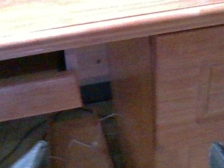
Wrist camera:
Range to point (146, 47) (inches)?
14.8 in
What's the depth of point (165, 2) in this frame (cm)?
36.2 cm
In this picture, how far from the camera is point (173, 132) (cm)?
41.3 cm
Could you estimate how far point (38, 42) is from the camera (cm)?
28.6 cm
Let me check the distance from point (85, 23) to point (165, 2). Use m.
0.121 m
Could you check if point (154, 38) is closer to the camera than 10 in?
nope
